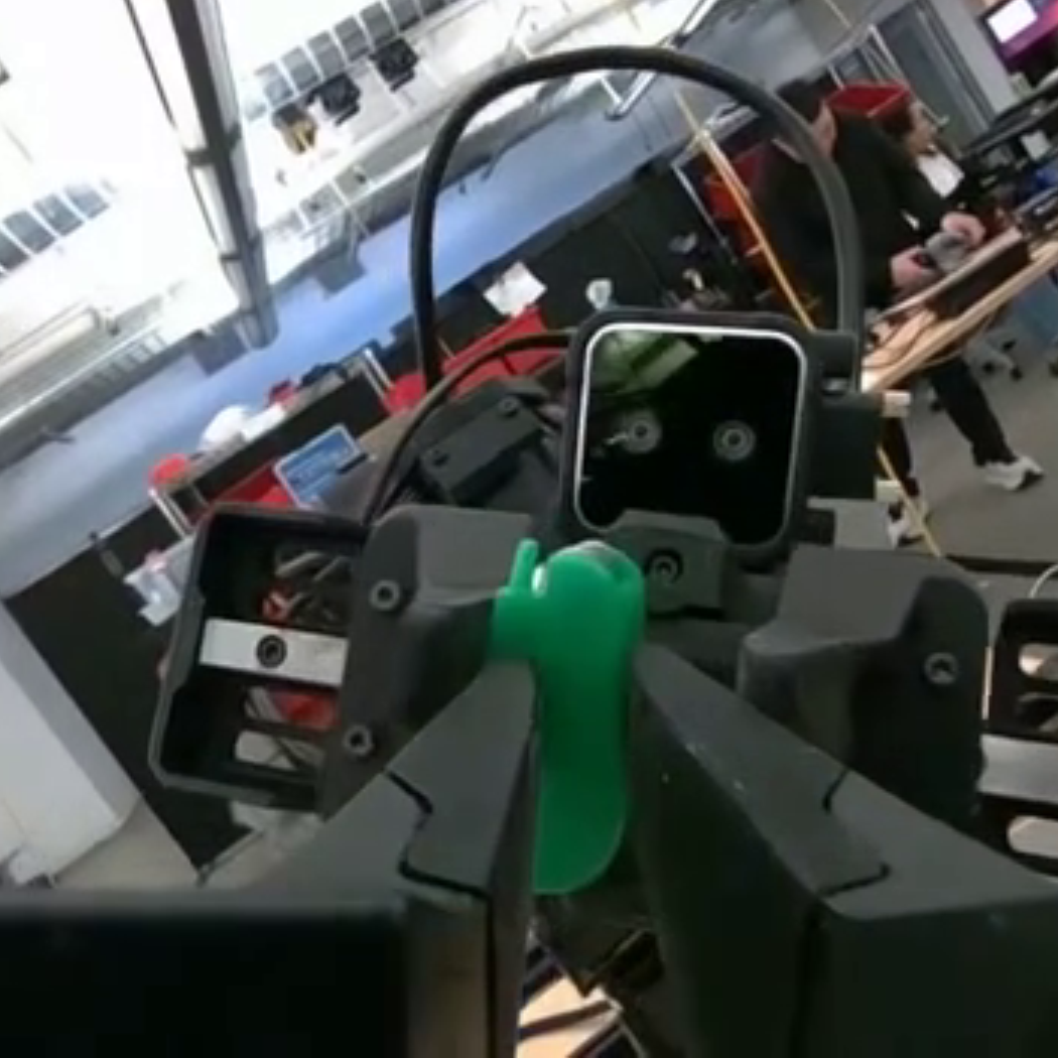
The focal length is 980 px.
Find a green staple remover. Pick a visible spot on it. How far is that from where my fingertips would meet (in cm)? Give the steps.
Where the fingertips would meet: at (579, 686), depth ≈ 10.9 cm
Green staple remover: at (572, 606), depth ≈ 10.4 cm
Forward = object depth − fingertip depth = 10.4 − 10.9 = -0.5 cm
Right of the fingertips ≈ -0.1 cm
Down from the fingertips ≈ -0.9 cm
Distance = √(forward² + right² + down²) = √((-0.5)² + (-0.1)² + (-0.9)²) = 1.0 cm
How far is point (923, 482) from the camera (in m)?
3.557
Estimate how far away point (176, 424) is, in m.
4.560
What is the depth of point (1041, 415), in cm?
342.5
